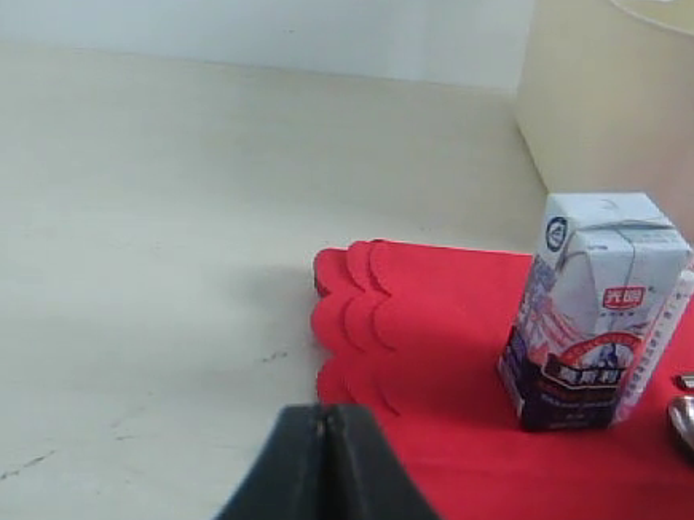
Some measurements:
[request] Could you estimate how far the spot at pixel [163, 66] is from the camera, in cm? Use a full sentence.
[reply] The spot at pixel [163, 66] is at a depth of 66.0cm.
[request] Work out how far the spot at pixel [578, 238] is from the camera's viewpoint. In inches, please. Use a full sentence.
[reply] The spot at pixel [578, 238] sits 11.8in from the camera.
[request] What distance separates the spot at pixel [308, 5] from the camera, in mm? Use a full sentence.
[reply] The spot at pixel [308, 5] is at a depth of 646mm.
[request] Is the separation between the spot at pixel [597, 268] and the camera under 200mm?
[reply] no
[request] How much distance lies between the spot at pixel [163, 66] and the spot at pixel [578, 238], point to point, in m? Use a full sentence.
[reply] The distance of the spot at pixel [163, 66] from the spot at pixel [578, 238] is about 0.461m.
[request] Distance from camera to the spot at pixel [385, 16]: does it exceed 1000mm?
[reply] no
